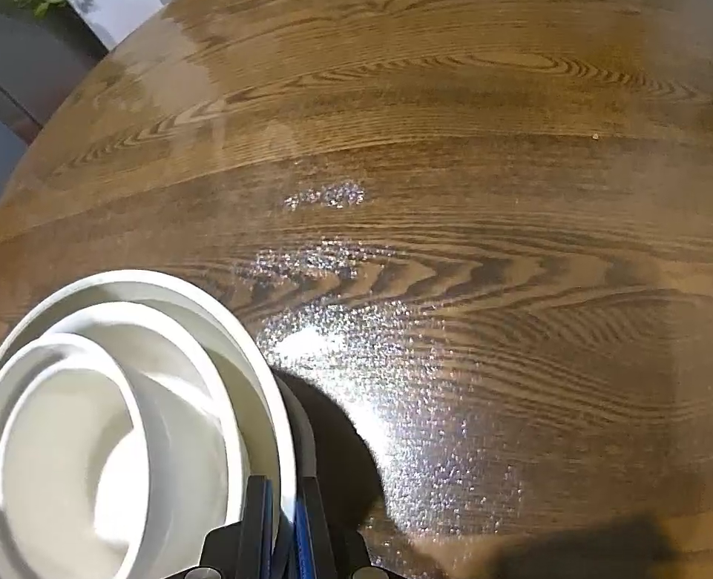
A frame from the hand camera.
1. Tell me the distance from the viewpoint to the spot at (x=27, y=338). [mm] Answer in a sentence.
The depth is 133 millimetres.
2. If I'm looking through this camera, how far away is the spot at (x=260, y=255)? [mm] Tell me briefly.
About 215 millimetres from the camera.
3. how far is it the spot at (x=485, y=245) to the spot at (x=222, y=389)
[mm] Answer in a sentence.
I'd say 132 millimetres.
4. Estimate the real-world distance between the spot at (x=427, y=313) and the spot at (x=94, y=271). [mm] Answer in a sentence.
It's about 189 millimetres.
5. What depth would a depth sensor at the camera report for the spot at (x=94, y=271)? [mm] Answer in a sentence.
That's 237 millimetres.
6. How far from the camera would you say the spot at (x=639, y=238) is? [mm] Tell me briefly.
Depth: 183 millimetres.
